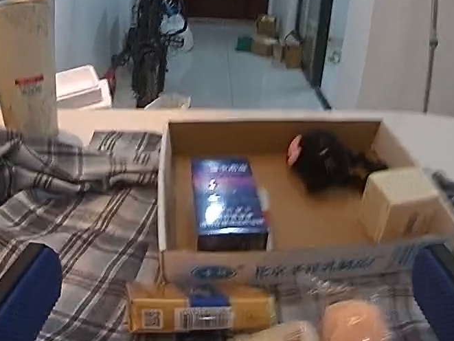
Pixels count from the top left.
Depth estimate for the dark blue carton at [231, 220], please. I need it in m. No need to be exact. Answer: Around 0.29 m.
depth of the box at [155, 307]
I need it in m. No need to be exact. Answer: Roughly 0.22 m.
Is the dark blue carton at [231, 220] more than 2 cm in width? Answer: Yes
